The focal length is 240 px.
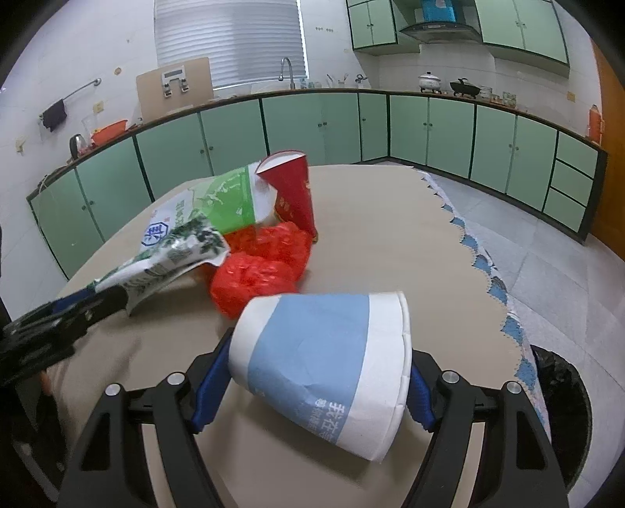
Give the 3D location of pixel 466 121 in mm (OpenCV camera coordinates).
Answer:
(1258, -1189, 1399)

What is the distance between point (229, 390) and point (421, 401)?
10.8 cm

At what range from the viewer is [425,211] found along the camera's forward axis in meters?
0.26

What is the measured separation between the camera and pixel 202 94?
1.24 metres

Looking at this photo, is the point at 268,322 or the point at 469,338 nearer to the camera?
the point at 268,322

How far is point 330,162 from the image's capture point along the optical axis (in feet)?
6.28

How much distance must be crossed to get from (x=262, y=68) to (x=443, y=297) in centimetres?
237.9

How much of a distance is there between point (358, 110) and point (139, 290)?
2239 millimetres

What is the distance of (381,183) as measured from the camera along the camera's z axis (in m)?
0.35

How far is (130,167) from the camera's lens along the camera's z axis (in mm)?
1055

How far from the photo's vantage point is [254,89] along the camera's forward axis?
130.8 centimetres

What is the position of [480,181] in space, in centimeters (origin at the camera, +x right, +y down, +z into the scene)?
(141.5, -71.3, 157.5)

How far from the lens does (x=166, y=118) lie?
105.3cm

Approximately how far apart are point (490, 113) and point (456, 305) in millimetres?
2033

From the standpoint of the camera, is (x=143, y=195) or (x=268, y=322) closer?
(x=268, y=322)

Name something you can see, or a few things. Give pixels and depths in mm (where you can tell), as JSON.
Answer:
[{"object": "dark bin", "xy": [563, 414]}, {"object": "blue-and-white paper cup", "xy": [324, 367], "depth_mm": 78}]

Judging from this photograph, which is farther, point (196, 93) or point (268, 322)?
point (196, 93)

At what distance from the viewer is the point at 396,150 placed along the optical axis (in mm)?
2185
